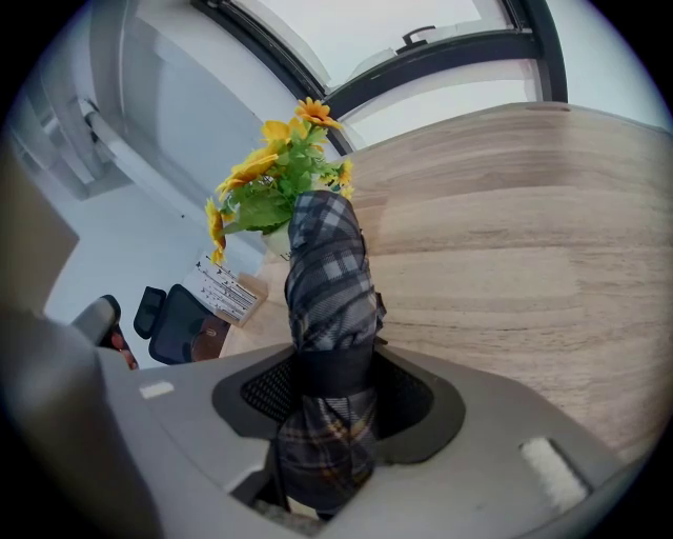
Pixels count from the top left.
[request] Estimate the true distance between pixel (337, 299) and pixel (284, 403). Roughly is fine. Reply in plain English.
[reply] 7 cm or so.
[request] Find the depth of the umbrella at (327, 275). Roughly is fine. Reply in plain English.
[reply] It's roughly 9 cm from the lens.
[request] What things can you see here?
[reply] A folded plaid umbrella, yellow artificial-looking flowers, a wooden surface, a window, a dark chair and a grey gripper.
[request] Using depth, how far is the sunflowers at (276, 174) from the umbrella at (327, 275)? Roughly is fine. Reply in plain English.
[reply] Straight line: 13 cm.
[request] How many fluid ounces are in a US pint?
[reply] 16 fluid ounces
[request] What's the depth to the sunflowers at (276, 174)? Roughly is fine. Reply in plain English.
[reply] The sunflowers at (276, 174) sits about 15 cm away.
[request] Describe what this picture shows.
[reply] A grey gripper holds a folded plaid umbrella over a light wooden surface, with yellow flowers and a window behind it.
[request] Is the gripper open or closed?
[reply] It is closed around a folded plaid umbrella.
